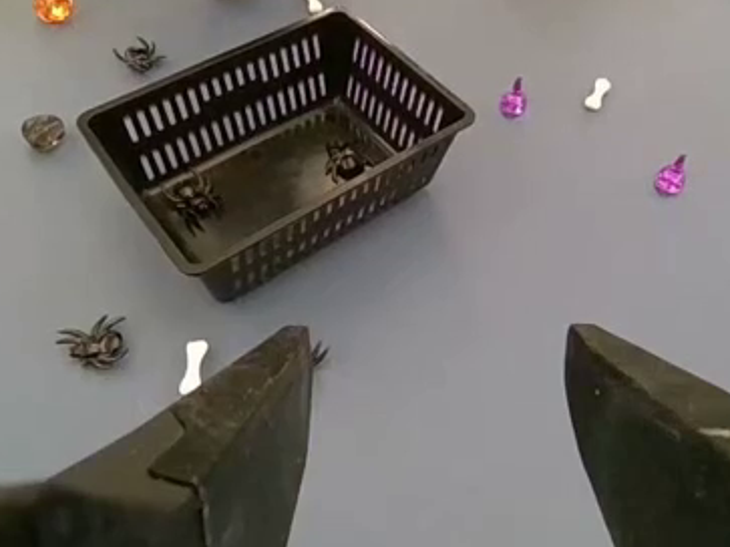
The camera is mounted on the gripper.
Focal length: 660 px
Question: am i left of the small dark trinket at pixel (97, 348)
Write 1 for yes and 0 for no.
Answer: 0

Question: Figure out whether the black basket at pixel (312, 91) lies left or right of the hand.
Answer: Left

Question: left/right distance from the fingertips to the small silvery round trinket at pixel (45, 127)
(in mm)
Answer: 195 mm left

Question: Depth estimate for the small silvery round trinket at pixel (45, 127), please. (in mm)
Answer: 359 mm

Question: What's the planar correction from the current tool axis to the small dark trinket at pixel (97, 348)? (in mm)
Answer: 135 mm left and 87 mm down

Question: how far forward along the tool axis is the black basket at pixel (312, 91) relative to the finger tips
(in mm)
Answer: 285 mm

